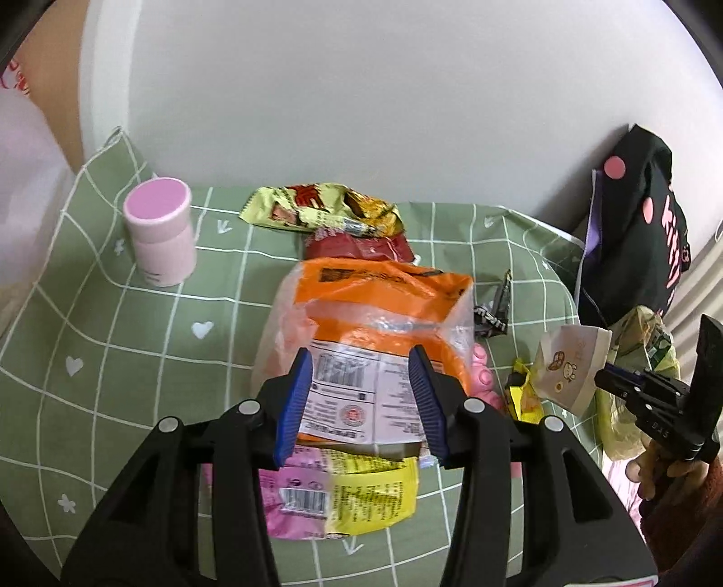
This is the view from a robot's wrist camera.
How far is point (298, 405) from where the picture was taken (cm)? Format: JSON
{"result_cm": 9.1}
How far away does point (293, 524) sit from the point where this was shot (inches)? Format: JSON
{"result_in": 4.6}
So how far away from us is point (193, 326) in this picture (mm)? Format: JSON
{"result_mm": 175}
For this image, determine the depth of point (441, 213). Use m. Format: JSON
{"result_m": 0.300}
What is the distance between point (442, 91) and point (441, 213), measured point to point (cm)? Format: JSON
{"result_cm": 13.9}
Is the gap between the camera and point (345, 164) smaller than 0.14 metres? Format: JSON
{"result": false}
